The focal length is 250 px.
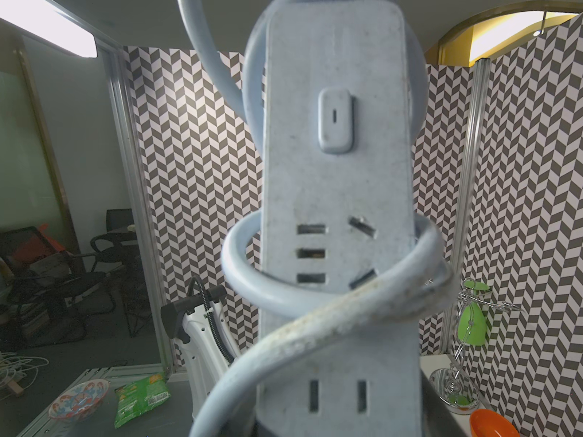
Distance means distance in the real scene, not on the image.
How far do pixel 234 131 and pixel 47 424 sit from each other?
2.968 feet

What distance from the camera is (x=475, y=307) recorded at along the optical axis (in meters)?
0.65

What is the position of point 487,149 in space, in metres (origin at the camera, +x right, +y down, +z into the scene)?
(0.550, -0.182, 0.634)

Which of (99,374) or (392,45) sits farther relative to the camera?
(99,374)

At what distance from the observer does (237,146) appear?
73.7 centimetres

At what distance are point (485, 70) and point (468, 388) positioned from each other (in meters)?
0.85

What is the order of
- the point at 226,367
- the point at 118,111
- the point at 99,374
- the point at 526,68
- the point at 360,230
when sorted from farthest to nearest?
the point at 99,374, the point at 118,111, the point at 526,68, the point at 226,367, the point at 360,230

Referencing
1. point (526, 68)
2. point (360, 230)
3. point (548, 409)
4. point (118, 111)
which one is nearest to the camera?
point (360, 230)

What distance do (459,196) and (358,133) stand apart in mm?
843

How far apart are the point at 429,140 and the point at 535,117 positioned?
262 millimetres

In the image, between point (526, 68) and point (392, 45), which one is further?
point (526, 68)

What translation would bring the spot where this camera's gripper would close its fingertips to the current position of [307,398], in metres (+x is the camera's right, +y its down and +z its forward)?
(-0.011, -0.008, -0.026)

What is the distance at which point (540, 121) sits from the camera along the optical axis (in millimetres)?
474

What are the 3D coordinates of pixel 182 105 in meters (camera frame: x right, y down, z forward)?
(-0.294, -0.290, 0.719)

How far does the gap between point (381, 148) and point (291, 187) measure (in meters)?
0.03

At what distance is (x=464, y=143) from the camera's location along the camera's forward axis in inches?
28.00

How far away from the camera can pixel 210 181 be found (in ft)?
2.50

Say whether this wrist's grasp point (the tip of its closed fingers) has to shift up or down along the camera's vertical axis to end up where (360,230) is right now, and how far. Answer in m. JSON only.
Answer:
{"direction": "up", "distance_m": 0.050}

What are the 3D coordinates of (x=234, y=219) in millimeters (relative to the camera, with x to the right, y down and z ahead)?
(-172, 5, 783)

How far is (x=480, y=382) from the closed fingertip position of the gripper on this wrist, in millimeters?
861

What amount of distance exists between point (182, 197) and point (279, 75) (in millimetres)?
765

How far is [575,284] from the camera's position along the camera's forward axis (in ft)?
1.31

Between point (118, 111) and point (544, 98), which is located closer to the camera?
point (544, 98)

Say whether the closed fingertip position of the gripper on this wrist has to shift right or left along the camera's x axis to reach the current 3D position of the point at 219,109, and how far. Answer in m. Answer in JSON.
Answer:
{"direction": "left", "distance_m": 0.211}

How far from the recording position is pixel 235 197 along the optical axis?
2.525 ft

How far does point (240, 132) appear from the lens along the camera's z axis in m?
0.73

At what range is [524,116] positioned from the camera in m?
0.51
